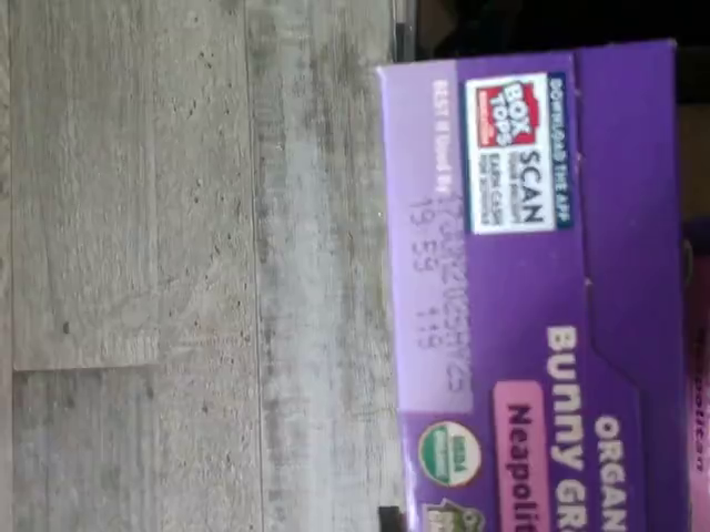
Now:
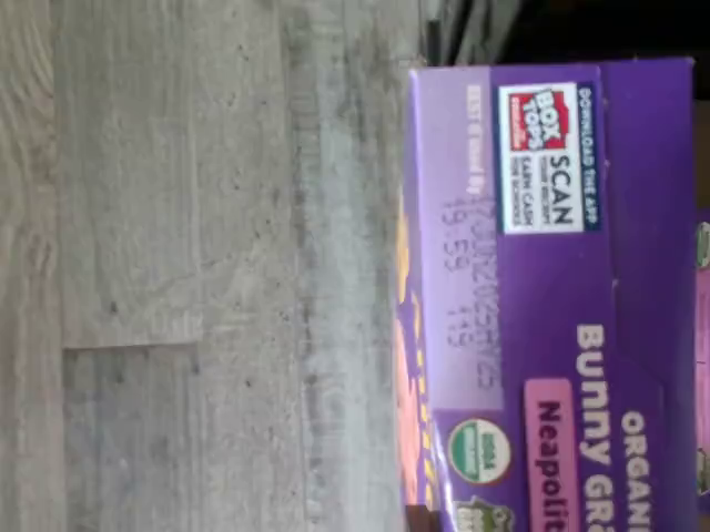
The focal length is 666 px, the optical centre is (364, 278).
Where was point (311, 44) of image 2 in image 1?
[276, 50]
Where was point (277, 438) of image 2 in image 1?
[235, 467]
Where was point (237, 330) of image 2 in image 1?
[195, 352]
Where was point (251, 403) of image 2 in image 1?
[208, 430]
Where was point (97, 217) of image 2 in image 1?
[50, 232]
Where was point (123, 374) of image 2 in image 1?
[75, 398]
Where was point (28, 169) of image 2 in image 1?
out of view
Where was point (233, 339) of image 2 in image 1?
[190, 361]
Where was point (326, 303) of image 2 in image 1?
[289, 322]
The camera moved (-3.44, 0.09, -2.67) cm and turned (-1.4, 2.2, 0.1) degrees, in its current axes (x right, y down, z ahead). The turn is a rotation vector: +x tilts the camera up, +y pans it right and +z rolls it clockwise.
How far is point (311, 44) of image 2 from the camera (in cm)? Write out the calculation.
In image 1: (276, 50)
Lens distortion: small
With the camera's turn undone = (276, 50) rotated by (1.4, -2.2, -0.1) degrees = (249, 30)
Disparity in x = 249 - 311 = -62 px
Pixels from centre = 249 - 364 = -115 px
Depth = (focal length * move right - pixels from centre * move ahead) / disparity = (666 * (-3.44) - (-115) * (-2.67)) / (-62) = (-2291.04 - 307.05) / (-62) = -2598.09 / (-62) = 41.9 cm
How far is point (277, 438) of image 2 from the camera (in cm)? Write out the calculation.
In image 1: (235, 467)
Lens distortion: small
With the camera's turn undone = (235, 467) rotated by (1.4, -2.2, -0.1) degrees = (210, 451)
Disparity in x = 210 - 277 = -67 px
Pixels from centre = 210 - 364 = -154 px
Depth = (focal length * move right - pixels from centre * move ahead) / disparity = (666 * (-3.44) - (-154) * (-2.67)) / (-67) = (-2291.04 - 411.18) / (-67) = -2702.22 / (-67) = 40.3 cm
